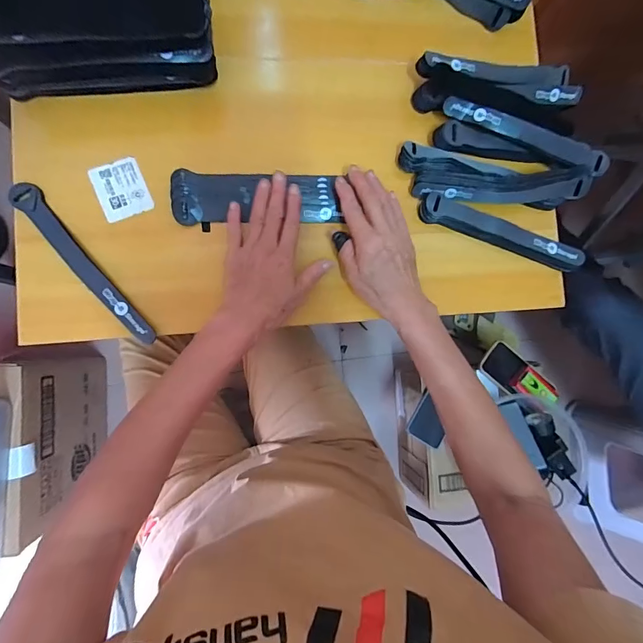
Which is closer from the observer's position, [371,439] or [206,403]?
[206,403]

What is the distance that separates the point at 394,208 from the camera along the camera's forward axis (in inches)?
15.53

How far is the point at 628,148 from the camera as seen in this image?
0.794 m

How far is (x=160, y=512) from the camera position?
0.462 meters

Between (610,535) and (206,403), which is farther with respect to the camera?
(610,535)

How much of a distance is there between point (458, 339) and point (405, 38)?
0.645 metres

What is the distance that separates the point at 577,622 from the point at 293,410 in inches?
14.02

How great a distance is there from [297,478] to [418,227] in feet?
1.024

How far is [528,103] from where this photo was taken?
43.4 cm

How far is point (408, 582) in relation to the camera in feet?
0.787

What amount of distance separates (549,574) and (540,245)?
329mm

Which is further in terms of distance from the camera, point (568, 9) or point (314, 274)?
point (568, 9)

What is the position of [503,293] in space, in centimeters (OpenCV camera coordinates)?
(22.4, -3.5, 45.7)

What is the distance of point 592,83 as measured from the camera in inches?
41.79

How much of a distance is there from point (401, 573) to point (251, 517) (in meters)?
0.161

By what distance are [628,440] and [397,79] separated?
0.926m

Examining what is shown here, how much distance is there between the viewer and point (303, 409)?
514 mm

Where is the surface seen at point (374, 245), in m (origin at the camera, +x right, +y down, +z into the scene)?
(0.052, -0.075, 0.366)

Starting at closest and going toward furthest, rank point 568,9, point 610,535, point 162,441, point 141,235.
point 162,441, point 141,235, point 610,535, point 568,9

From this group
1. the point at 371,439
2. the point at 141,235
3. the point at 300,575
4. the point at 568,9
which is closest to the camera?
the point at 300,575

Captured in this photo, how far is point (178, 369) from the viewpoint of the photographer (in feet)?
1.036

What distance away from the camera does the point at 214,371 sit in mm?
324

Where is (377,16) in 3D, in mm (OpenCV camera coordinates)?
(67, -363, 443)
